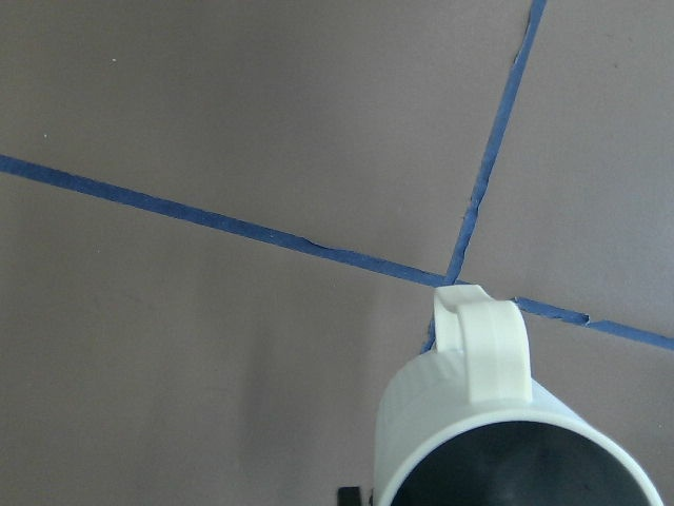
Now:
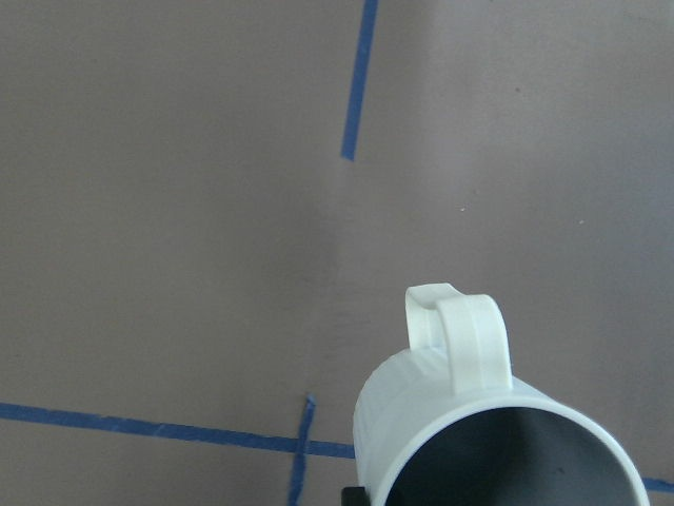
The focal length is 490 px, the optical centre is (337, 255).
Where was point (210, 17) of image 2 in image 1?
out of view
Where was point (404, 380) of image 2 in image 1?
moved
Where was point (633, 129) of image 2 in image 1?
out of view
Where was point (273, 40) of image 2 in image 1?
out of view
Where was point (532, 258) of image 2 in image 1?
out of view
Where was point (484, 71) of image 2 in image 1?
out of view
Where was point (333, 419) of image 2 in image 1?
out of view
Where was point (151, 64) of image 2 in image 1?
out of view
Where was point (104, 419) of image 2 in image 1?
out of view
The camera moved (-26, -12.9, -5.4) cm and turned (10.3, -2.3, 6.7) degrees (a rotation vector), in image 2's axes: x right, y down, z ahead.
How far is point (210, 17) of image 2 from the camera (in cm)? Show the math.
Same point in image 1: out of view, so can't triangulate
Estimated depth ≈ 33.5 cm
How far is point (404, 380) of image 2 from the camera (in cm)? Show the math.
Same point in image 1: it moved, so can't triangulate
Estimated depth ≈ 18.5 cm
